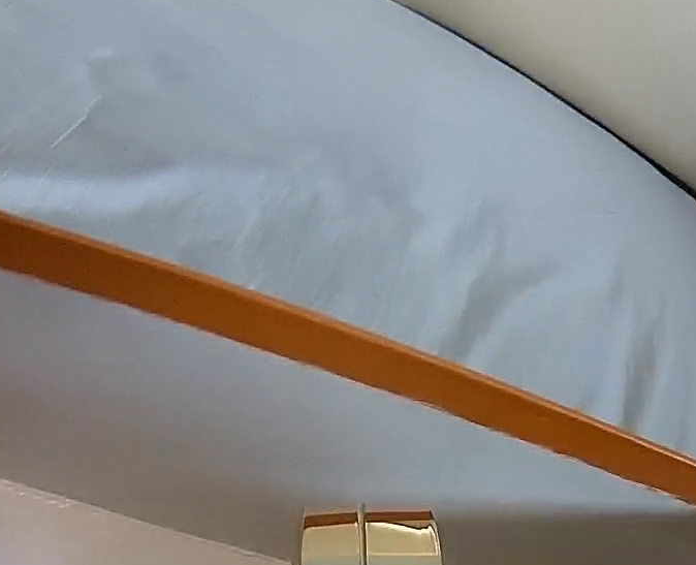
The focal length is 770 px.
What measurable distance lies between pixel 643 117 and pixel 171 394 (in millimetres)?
664

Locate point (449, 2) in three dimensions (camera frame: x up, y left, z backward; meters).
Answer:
(0.274, -0.094, -0.707)

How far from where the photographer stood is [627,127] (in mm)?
740

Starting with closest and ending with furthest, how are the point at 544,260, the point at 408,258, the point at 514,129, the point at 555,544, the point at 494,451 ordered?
the point at 494,451 < the point at 555,544 < the point at 408,258 < the point at 544,260 < the point at 514,129

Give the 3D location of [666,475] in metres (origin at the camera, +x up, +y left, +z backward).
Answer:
(-0.055, -0.096, -0.212)

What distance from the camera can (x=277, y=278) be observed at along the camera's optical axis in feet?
1.20

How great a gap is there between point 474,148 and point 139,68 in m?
0.25

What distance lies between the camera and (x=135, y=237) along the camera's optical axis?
0.34 metres

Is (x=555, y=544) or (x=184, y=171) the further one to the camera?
(x=184, y=171)

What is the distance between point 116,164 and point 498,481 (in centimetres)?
25.5

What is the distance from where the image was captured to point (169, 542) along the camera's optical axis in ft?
0.80

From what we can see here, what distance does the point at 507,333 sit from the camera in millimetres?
418

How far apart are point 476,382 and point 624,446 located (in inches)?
2.03

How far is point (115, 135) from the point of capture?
39.3 cm

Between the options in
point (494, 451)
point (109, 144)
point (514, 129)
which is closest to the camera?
point (494, 451)

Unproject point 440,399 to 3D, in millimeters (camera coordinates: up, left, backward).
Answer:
(-30, -24, -195)

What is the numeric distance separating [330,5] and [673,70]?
33.3 centimetres

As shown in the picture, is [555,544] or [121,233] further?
[121,233]

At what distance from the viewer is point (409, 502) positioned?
22.7 cm

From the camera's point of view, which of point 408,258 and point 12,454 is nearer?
point 12,454

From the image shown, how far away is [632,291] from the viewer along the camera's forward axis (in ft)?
1.72

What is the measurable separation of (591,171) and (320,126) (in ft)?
0.90

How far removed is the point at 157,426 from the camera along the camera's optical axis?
0.677ft
